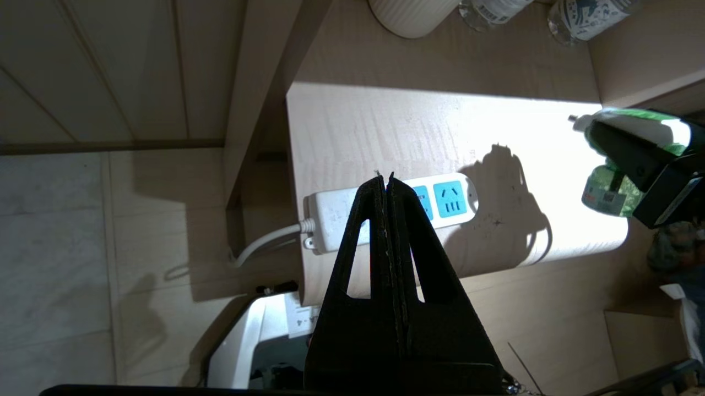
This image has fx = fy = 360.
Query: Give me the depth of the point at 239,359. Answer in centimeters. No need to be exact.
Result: 76 cm
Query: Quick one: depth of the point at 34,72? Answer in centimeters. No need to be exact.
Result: 60 cm
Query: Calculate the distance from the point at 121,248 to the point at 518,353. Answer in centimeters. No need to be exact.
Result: 139 cm
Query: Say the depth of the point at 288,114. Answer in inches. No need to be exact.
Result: 13 in
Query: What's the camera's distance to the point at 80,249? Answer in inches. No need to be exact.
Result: 35 in
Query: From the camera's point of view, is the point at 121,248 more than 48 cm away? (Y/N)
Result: Y
